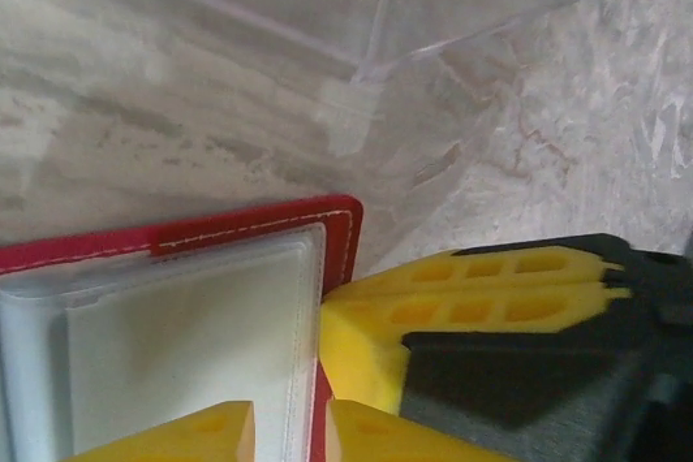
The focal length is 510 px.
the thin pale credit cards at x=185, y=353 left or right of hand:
Left
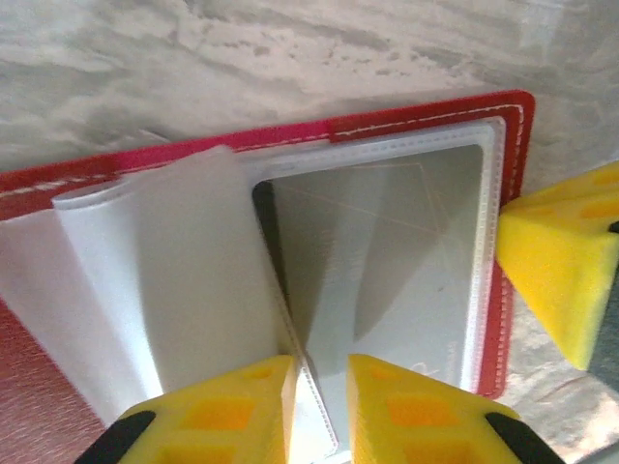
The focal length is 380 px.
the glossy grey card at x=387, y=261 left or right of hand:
Right
